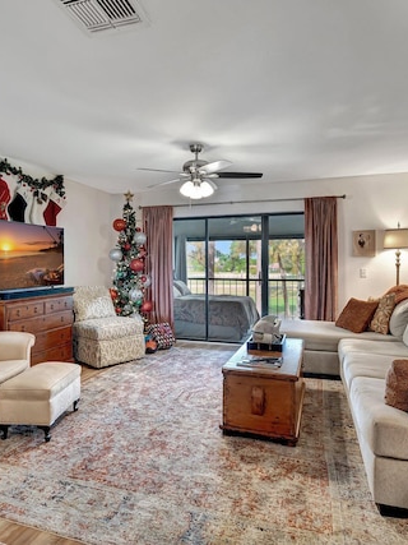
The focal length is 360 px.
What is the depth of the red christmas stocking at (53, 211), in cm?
492.2
